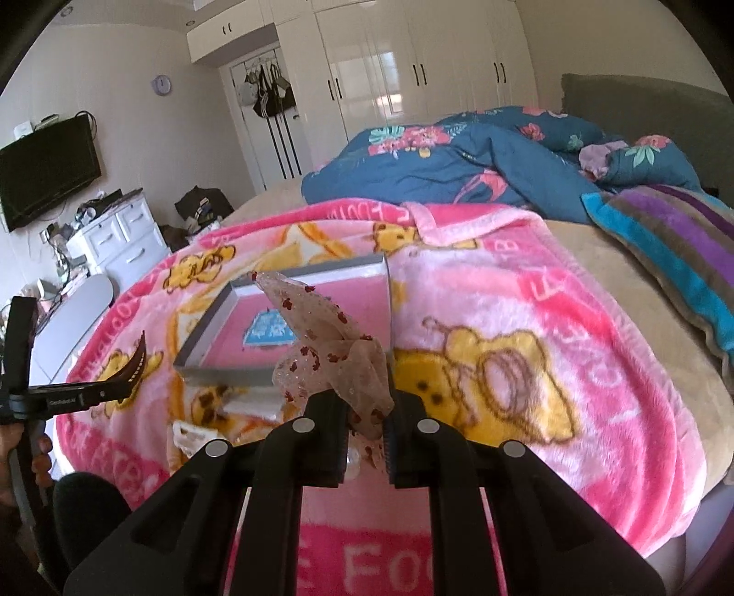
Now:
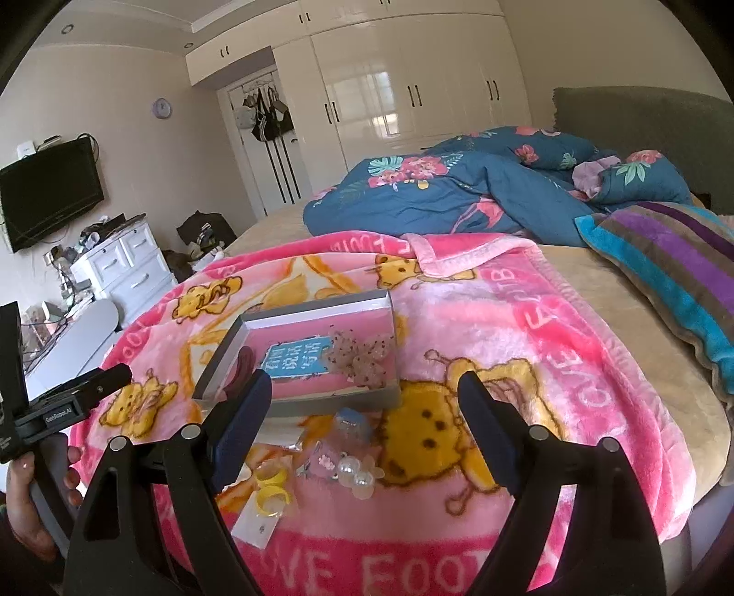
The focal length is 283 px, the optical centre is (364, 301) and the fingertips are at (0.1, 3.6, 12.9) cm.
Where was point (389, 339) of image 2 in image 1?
[384, 305]
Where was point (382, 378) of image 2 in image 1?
[375, 346]
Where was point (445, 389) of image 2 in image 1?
[443, 360]
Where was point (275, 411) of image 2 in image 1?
[258, 379]
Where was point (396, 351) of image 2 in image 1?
[391, 318]
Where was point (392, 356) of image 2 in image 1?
[387, 323]
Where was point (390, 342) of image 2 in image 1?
[385, 308]
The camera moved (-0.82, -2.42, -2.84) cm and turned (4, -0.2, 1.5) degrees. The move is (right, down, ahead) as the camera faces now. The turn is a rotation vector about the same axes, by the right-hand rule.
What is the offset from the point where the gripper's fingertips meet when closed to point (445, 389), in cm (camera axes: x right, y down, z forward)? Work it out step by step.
In image 1: (443, 360)
Lens distortion: too large to triangulate
Estimated depth ~ 32.5 cm
Right of the camera ~ 9.9 cm
Down from the camera ~ 10.9 cm
Offset = (right, down, depth) - fingertips = (9.9, 10.9, 32.5) - (0.1, 3.6, 12.9) = (9.8, 7.3, 19.6) cm
Between the fingers? no
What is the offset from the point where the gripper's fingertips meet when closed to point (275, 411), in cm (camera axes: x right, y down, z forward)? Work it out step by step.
In image 1: (258, 379)
Lens distortion: small
Corrected for the turn = (258, 379) rotated by (-4, 0.2, -1.5) degrees = (259, 403)
Disparity in x = 259 - 275 = -16 px
Pixels from centre = 259 - 364 = -105 px
Depth = (focal length * move right - pixels from centre * move ahead) / disparity = (283 * (-0.82) - (-105) * (-2.84)) / (-16) = (-232.06 - 298.2) / (-16) = -530.26 / (-16) = 33.1 cm
Right of the camera ~ -11.6 cm
Down from the camera ~ 14.1 cm
Offset = (right, down, depth) - fingertips = (-11.6, 14.1, 33.1) - (0.1, 3.6, 12.9) = (-11.7, 10.5, 20.2) cm
Between the fingers? no
